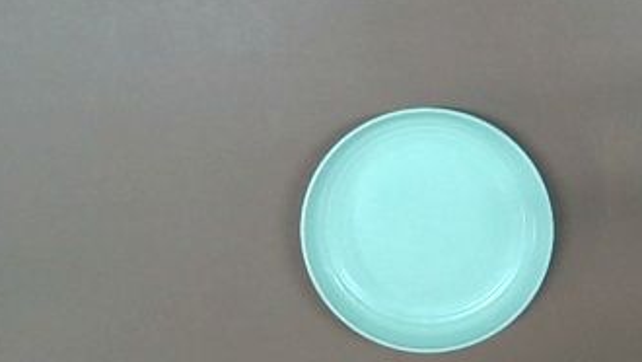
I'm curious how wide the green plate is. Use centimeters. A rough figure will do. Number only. 20
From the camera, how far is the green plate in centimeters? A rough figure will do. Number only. 61
